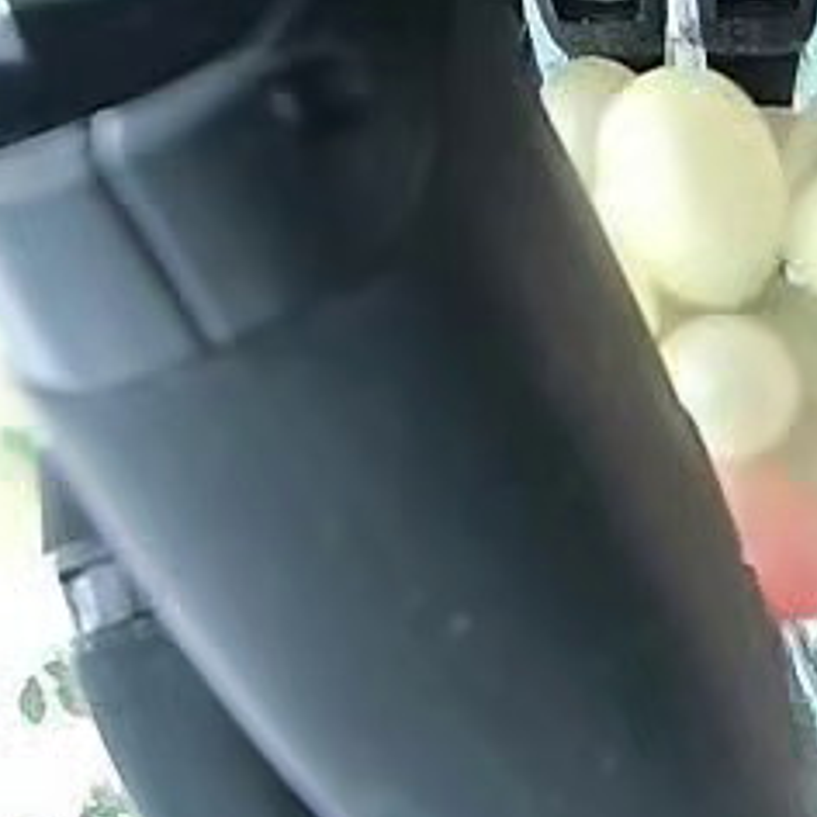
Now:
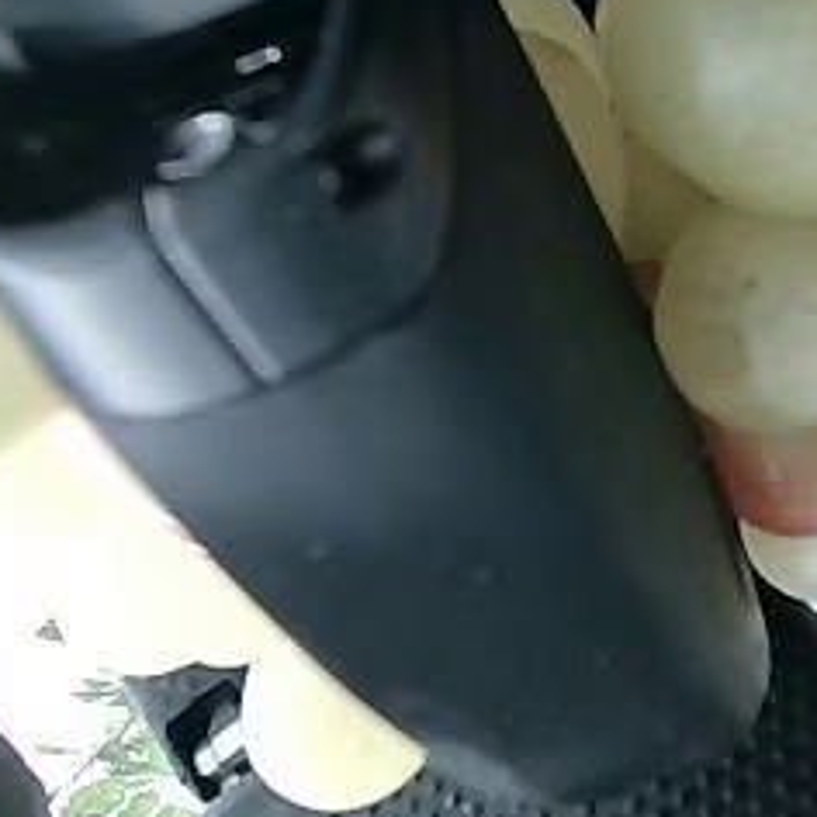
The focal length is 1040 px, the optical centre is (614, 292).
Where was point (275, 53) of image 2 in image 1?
moved
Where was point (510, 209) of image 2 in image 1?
on the gripper
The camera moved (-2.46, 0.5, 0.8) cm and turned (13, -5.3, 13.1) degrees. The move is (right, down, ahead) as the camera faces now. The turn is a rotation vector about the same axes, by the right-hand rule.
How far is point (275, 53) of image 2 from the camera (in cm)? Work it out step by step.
Same point in image 1: it moved, so can't triangulate
Depth: about 5.6 cm
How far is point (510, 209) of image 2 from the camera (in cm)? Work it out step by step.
Same point in image 1: it moves with the camera, so can't triangulate
Depth: about 6.5 cm
